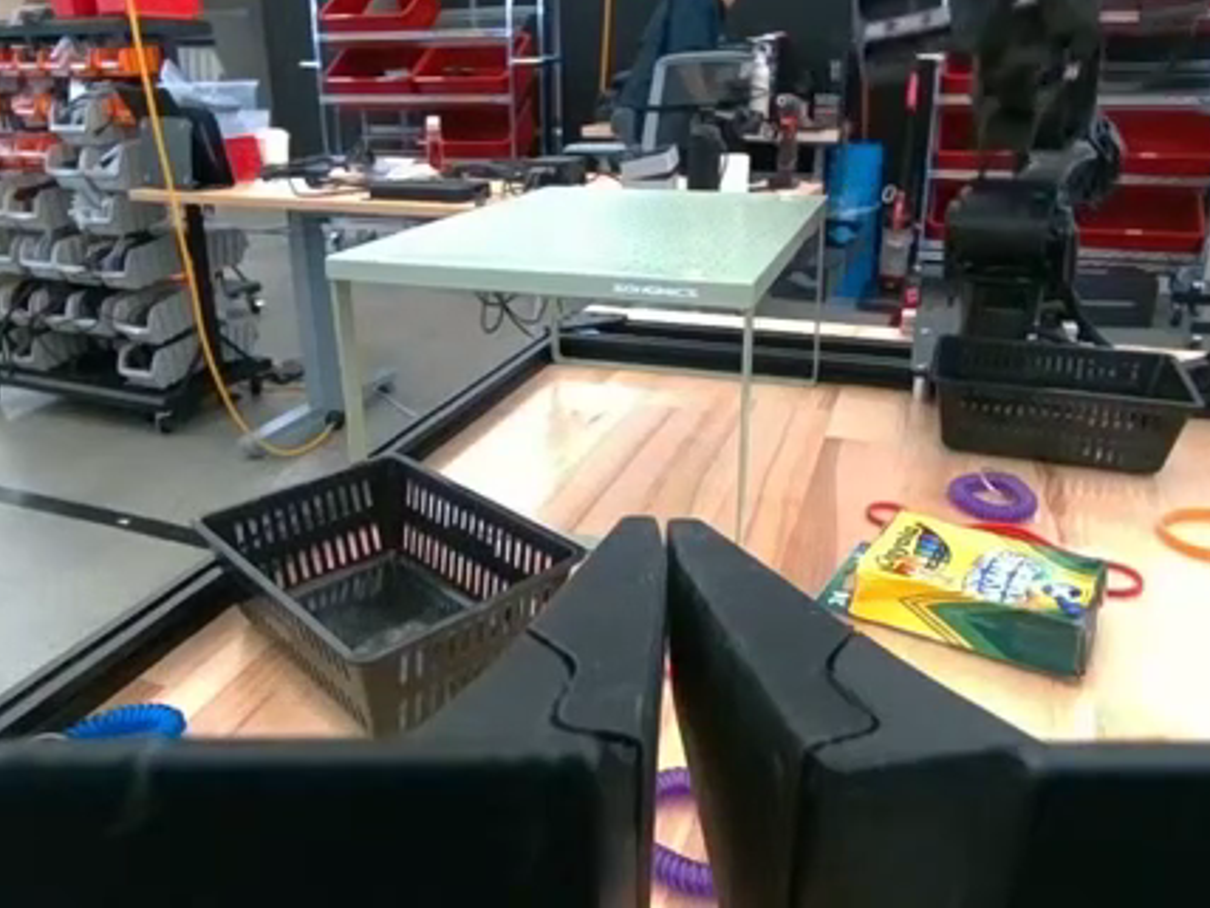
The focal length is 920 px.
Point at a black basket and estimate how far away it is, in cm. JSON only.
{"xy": [1058, 403], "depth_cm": 57.8}
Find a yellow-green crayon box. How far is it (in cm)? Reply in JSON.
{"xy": [1002, 595], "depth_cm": 40.1}
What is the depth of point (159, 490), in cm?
245.0
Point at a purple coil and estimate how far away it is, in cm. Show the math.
Position in the image: (968, 485)
Endpoints: (948, 497), (1036, 497)
Span in the image = 1036 - 948 = 88 px
Actual span ≈ 5.0 cm
Depth = focal length × actual span / span in the image = 920 × 5.0 / 88 = 52.3 cm
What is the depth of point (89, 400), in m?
2.866
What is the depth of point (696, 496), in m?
0.555
